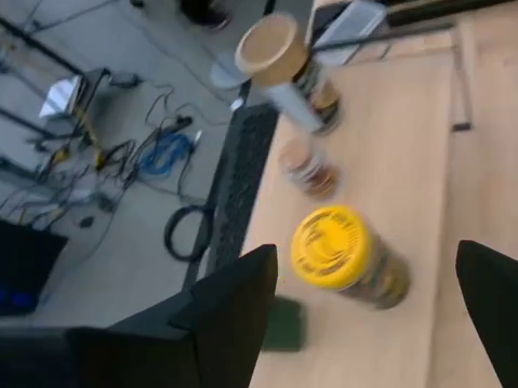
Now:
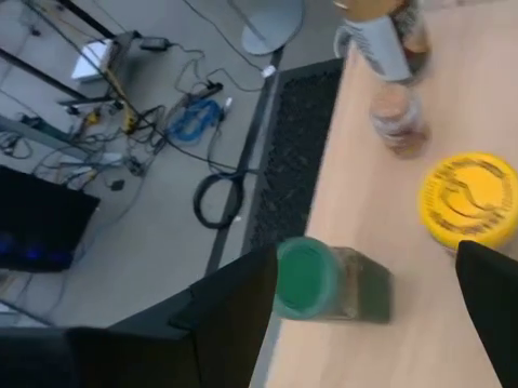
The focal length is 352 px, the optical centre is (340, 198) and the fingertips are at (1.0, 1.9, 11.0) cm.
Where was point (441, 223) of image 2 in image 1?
[306, 268]
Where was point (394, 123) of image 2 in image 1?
[298, 174]
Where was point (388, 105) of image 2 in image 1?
[292, 159]
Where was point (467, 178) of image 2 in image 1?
[324, 228]
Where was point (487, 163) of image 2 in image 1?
[338, 215]
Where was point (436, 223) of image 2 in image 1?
[302, 268]
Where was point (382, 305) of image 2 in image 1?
[294, 336]
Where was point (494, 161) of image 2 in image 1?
[348, 212]
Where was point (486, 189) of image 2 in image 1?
[337, 237]
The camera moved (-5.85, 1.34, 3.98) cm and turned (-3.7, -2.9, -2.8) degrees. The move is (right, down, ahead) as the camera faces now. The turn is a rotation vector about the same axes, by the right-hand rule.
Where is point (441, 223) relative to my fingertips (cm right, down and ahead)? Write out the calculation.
In image 1: (306, 268)
Lens distortion: small
Without the rotation = (306, 268) rotated by (3.7, 2.9, 2.8) degrees = (321, 243)
Disparity in x = 321 - 441 = -120 px
Pixels from centre = 321 - 340 = -19 px
Depth = (focal length · move right - pixels from centre · move ahead) / disparity = (352 · (-5.85) - (-19) · 3.98) / (-120) = (-2059.2 - (-75.62)) / (-120) = -1983.58 / (-120) = 16.5 cm
Right of the camera = (x - centre x) · depth / focal length = (441 - 340) · 16.5 / 352 = 4.7 cm
Down from the camera = (y - centre y) · depth / focal length = (223 - 198) · 16.5 / 352 = 1.2 cm
Offset = (right, down, depth) - fingertips = (4.7, 1.2, 16.5) - (1.0, 1.9, 11.0) = (3.7, -0.7, 5.5) cm
Would closing now pinch that exact spot? no
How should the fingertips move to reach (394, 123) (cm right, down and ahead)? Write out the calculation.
In image 1: (298, 174)
Lens distortion: small
Without the rotation = (298, 174) rotated by (3.7, 2.9, 2.8) degrees = (318, 150)
Disparity in x = 318 - 394 = -76 px
Pixels from centre = 318 - 340 = -22 px
Depth = (focal length · move right - pixels from centre · move ahead) / disparity = (352 · (-5.85) - (-22) · 3.98) / (-76) = (-2059.2 - (-87.56)) / (-76) = -1971.64 / (-76) = 25.9 cm
Right of the camera = (x - centre x) · depth / focal length = (394 - 340) · 25.9 / 352 = 4.0 cm
Down from the camera = (y - centre y) · depth / focal length = (123 - 198) · 25.9 / 352 = -5.5 cm
Offset = (right, down, depth) - fingertips = (4.0, -5.5, 25.9) - (1.0, 1.9, 11.0) = (3.0, -7.4, 14.9) cm
Would closing now pinch that exact spot? no
